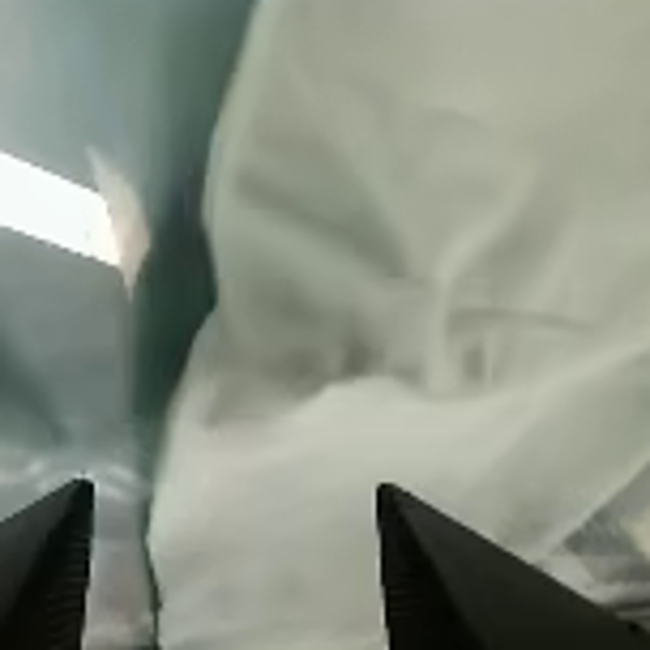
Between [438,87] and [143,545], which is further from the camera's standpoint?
[143,545]

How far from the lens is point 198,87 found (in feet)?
0.422

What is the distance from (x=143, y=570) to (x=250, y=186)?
0.397ft

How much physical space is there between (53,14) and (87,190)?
0.027 metres

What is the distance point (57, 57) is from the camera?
0.115m

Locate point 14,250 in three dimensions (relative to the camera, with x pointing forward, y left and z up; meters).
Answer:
(0.135, 0.041, 0.010)

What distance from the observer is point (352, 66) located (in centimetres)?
13.9

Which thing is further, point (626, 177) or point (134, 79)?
point (626, 177)

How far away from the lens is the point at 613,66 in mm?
168

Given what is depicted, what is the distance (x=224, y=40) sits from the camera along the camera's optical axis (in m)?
0.125

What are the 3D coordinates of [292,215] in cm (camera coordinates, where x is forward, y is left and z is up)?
(15.8, 0.5, 1.7)

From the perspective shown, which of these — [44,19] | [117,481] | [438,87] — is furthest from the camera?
[117,481]

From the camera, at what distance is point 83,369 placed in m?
0.163

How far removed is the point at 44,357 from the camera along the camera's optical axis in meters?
0.155

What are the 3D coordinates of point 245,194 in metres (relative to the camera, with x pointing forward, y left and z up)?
(0.149, 0.011, 0.019)

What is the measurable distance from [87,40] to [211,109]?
2.1 cm

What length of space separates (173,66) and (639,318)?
16.1 cm

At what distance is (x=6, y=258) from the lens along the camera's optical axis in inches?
5.33

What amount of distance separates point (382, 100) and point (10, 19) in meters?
0.057

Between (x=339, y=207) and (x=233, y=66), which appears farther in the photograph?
(x=339, y=207)

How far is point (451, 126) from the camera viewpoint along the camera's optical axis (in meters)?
0.160

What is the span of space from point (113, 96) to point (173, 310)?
0.151 ft

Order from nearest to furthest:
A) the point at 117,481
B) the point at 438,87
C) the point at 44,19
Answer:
the point at 44,19
the point at 438,87
the point at 117,481
